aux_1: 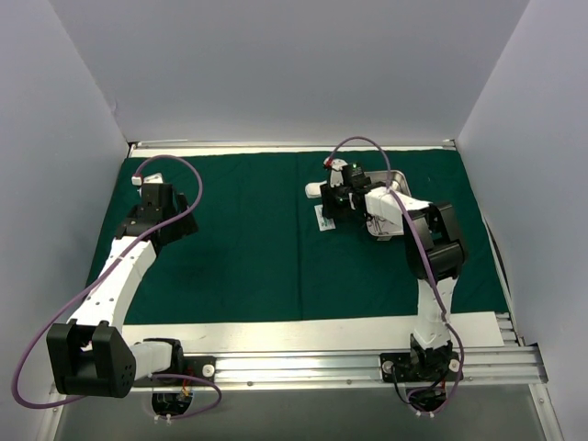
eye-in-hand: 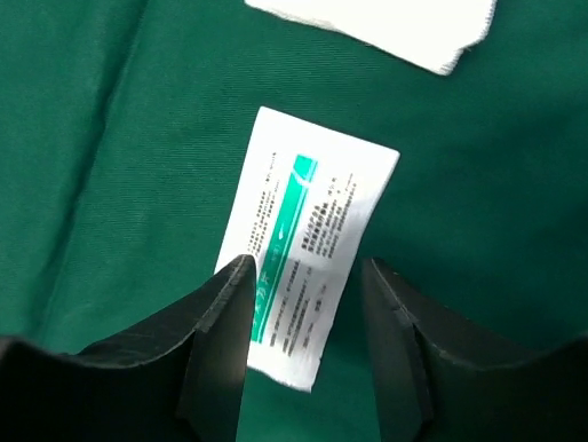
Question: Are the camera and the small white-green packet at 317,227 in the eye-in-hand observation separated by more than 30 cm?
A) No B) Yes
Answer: A

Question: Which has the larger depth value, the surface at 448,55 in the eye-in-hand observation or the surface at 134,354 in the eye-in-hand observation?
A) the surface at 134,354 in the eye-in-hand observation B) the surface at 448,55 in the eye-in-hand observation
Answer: B

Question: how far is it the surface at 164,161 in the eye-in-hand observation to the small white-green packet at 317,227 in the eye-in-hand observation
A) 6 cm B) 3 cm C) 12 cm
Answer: A

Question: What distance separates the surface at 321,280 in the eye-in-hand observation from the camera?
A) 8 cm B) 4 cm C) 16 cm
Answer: C

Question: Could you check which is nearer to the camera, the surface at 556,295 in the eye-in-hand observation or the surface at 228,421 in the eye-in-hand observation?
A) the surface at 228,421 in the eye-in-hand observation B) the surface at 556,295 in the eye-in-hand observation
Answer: A

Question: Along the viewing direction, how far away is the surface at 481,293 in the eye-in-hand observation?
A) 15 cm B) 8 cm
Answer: A

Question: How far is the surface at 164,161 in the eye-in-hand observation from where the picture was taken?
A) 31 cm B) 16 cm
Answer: B

